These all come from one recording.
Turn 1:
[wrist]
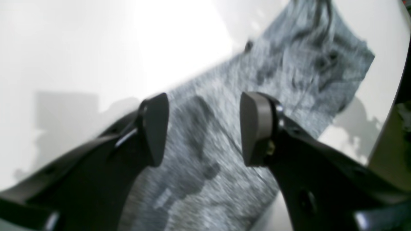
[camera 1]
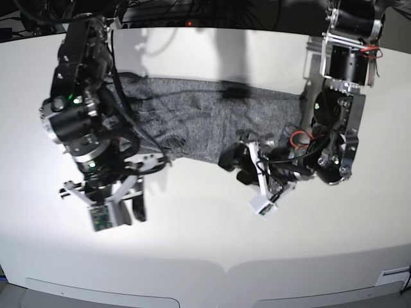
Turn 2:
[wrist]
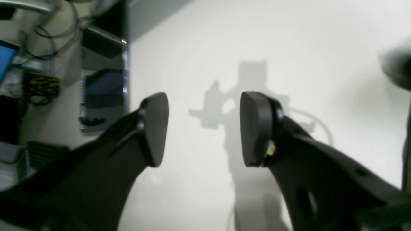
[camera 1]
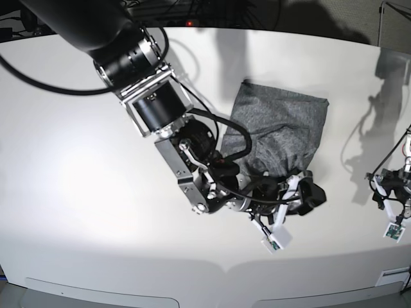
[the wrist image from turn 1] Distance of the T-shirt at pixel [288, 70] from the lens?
roughly 0.229 m

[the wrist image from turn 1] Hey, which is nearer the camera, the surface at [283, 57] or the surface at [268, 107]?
the surface at [268, 107]

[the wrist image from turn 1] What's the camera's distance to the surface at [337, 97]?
roughly 0.268 m

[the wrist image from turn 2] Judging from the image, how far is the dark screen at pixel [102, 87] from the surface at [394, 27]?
roughly 0.594 m

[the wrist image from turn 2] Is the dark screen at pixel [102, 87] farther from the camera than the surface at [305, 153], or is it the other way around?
the dark screen at pixel [102, 87]

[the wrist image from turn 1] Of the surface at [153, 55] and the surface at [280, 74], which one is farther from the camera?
the surface at [280, 74]

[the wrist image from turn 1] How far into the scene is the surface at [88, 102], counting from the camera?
roughly 0.158 m

